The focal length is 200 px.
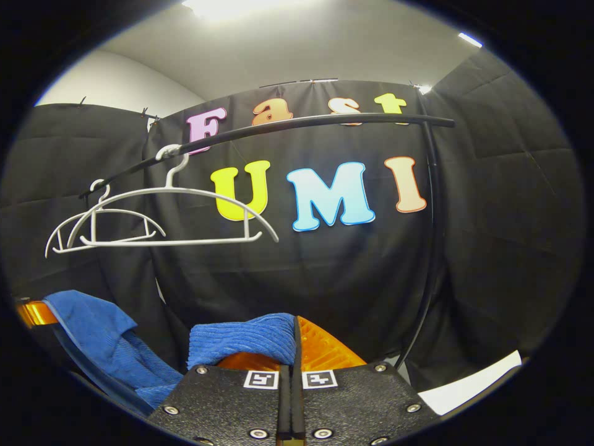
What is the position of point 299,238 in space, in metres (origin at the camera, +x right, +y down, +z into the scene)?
(0.012, 0.078, 0.857)

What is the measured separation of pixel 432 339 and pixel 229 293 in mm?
1234

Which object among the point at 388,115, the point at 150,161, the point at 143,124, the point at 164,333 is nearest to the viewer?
the point at 388,115

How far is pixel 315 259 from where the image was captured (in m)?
0.837

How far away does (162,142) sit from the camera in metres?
0.980

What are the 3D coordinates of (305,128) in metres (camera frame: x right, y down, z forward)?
(0.046, -0.546, 0.905)

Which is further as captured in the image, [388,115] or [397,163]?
[397,163]

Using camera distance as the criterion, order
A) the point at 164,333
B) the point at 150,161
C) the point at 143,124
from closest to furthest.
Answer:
the point at 150,161
the point at 164,333
the point at 143,124

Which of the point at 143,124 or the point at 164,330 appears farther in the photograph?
the point at 143,124

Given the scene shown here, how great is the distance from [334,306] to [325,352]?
83.2 centimetres

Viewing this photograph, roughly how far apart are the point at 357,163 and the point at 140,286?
4.416 ft

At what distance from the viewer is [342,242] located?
32.81 inches

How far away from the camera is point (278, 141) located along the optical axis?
92.6 centimetres

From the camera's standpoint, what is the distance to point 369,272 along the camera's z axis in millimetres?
828

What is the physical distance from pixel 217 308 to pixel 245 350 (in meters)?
0.971

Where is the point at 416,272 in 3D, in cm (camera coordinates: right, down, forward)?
(60.4, 28.0, 84.1)

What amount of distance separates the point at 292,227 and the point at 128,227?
0.929 metres

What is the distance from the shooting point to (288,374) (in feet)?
0.228

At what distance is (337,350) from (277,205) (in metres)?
0.835

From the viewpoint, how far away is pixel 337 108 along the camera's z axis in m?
0.900

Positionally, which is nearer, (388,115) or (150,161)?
(388,115)

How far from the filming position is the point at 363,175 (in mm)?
851

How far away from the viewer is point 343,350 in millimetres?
88
